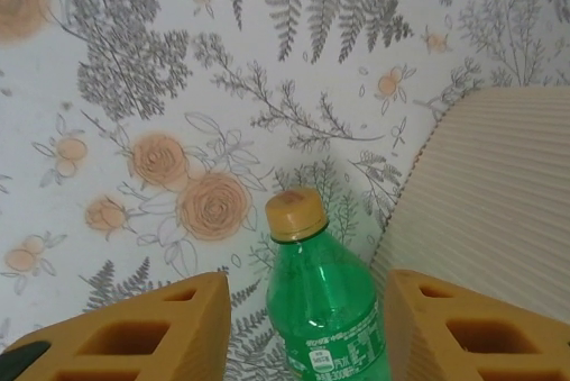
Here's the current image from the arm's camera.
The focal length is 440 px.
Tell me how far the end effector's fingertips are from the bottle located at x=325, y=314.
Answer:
14.2cm
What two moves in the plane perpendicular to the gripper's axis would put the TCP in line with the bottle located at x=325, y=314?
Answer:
1.0cm right, then 10.9cm down
